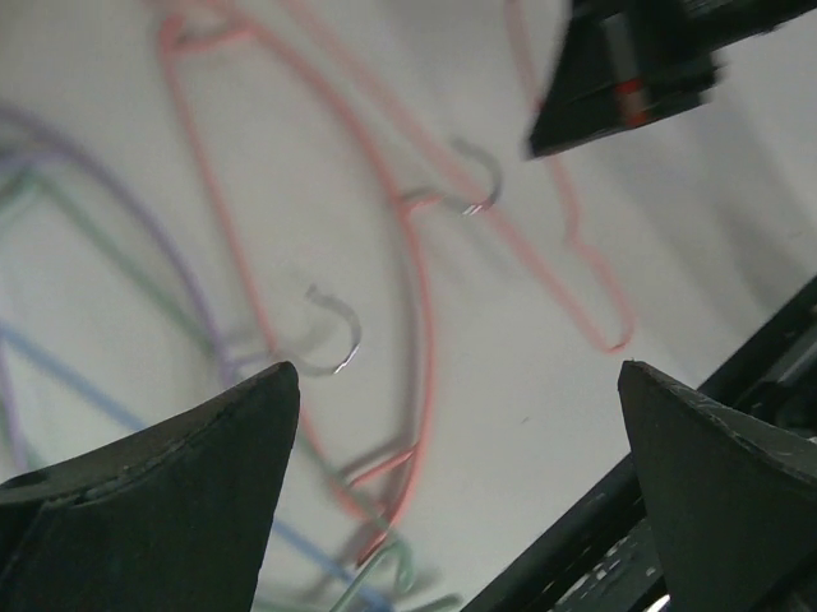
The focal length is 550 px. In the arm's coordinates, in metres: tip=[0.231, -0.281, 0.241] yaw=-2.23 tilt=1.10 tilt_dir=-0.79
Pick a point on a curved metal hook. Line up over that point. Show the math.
Curved metal hook: at (328, 302)
Where the gripper would land: (380, 402)
Offset right in the picture ≈ -0.036 m
Offset up in the picture ≈ 0.067 m
Picture right, in the arm's axes = (cos(yaw), sin(yaw)) = (cos(-2.23), sin(-2.23)) = (-0.612, -0.790)
Picture up, in the arm's axes = (-sin(yaw), cos(yaw)) = (0.790, -0.612)
Move = offset right × picture right + offset up × picture up = -0.036 × (-0.612, -0.790) + 0.067 × (0.790, -0.612) = (0.075, -0.013) m
Goal = tip + move = (0.231, -0.281) + (0.075, -0.013) = (0.306, -0.294) m
Length of the move = √(0.075² + (-0.013)²) = 0.076 m
Lined up before moving (within 0.02 m)? 0.076 ≥ 0.02, so no
